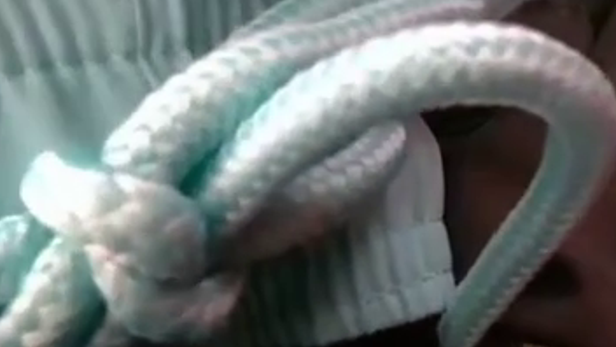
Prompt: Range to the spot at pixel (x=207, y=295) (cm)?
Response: Its depth is about 7.0 cm.

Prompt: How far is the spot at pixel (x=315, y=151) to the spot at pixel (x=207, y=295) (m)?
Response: Around 0.022 m.

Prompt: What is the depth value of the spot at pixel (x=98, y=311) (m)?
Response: 0.072 m or so.

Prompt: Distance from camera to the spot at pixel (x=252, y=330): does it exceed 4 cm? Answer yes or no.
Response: yes

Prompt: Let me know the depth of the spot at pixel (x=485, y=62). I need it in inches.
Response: Estimated at 2.4 in.

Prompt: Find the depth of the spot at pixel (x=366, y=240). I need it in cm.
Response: Roughly 8.0 cm.

